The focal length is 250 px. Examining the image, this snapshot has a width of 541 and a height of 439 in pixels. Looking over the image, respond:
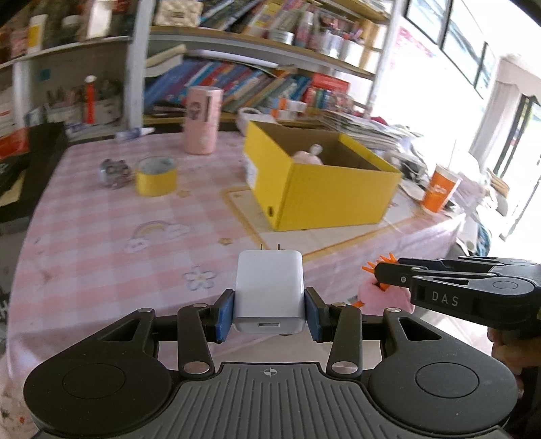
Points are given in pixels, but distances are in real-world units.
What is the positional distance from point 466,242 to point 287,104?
1.208m

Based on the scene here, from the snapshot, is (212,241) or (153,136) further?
(153,136)

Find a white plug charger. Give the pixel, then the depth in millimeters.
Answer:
(269,290), 135 millimeters

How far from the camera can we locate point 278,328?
0.429 ft

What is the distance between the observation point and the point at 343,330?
8.0 cm

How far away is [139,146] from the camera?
0.562 m

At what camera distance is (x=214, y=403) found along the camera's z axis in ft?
0.155

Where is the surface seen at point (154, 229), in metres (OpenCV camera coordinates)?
(-0.172, -0.006, 0.343)

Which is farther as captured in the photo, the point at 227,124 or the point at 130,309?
the point at 227,124

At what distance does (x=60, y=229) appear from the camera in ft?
0.954

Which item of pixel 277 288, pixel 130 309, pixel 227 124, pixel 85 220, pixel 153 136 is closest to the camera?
pixel 277 288

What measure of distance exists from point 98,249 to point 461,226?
1.039m

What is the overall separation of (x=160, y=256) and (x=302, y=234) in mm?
219

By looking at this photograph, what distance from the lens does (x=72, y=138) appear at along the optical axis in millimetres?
547

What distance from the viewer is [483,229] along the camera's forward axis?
1343mm

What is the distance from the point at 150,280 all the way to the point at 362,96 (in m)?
1.374

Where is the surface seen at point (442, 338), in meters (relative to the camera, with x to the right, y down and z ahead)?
(0.056, 0.035, 0.064)

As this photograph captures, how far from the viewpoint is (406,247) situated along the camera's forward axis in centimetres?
51.8
